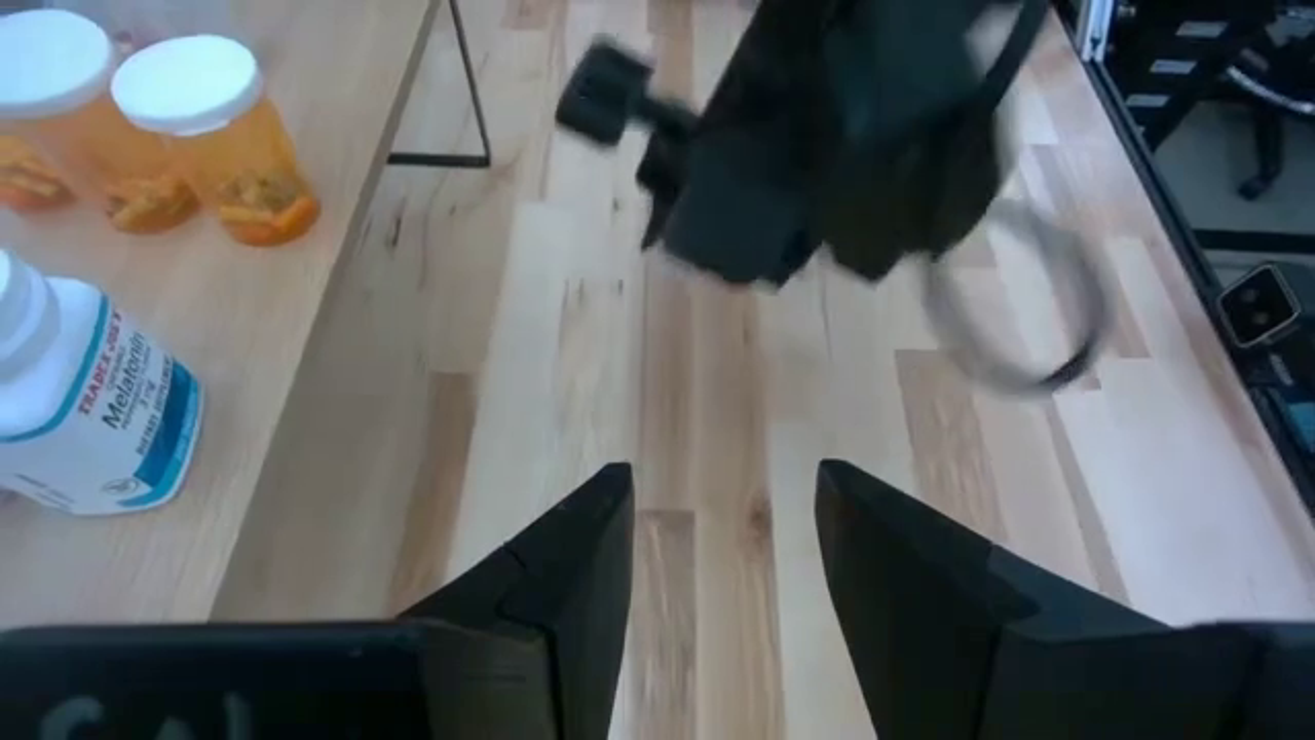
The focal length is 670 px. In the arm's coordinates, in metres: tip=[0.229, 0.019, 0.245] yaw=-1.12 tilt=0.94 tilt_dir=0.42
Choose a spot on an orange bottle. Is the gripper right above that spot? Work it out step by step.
Orange bottle: at (190, 83)
Where the gripper would land: (661, 711)
Offset right in the image ~ -0.170 m
Offset up in the image ~ 0.162 m
Image right, in the arm's axes = (cos(yaw), sin(yaw)) = (cos(-1.12), sin(-1.12)) = (0.436, -0.900)
Image up, in the arm's axes = (-sin(yaw), cos(yaw)) = (0.900, 0.436)
Move = offset right * image right + offset up * image up = -0.170 * (0.436, -0.900) + 0.162 * (0.900, 0.436) = (0.072, 0.224) m
Goal = tip + move = (0.229, 0.019) + (0.072, 0.224) = (0.301, 0.243) m
Length of the move = sqrt(0.072**2 + 0.224**2) = 0.235 m
Lined up (within 0.02 m)? 0.235 >= 0.02, so no
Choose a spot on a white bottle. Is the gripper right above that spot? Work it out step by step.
White bottle: at (97, 391)
Where the gripper would land: (661, 711)
Offset right in the image ~ -0.163 m
Offset up in the image ~ 0.051 m
Image right, in the arm's axes = (cos(yaw), sin(yaw)) = (cos(-1.12), sin(-1.12)) = (0.436, -0.900)
Image up, in the arm's axes = (-sin(yaw), cos(yaw)) = (0.900, 0.436)
Move = offset right * image right + offset up * image up = -0.163 * (0.436, -0.900) + 0.051 * (0.900, 0.436) = (-0.025, 0.169) m
Goal = tip + move = (0.229, 0.019) + (-0.025, 0.169) = (0.204, 0.188) m
Length of the move = sqrt((-0.025)**2 + 0.169**2) = 0.171 m
Lined up (within 0.02 m)? 0.171 >= 0.02, so no
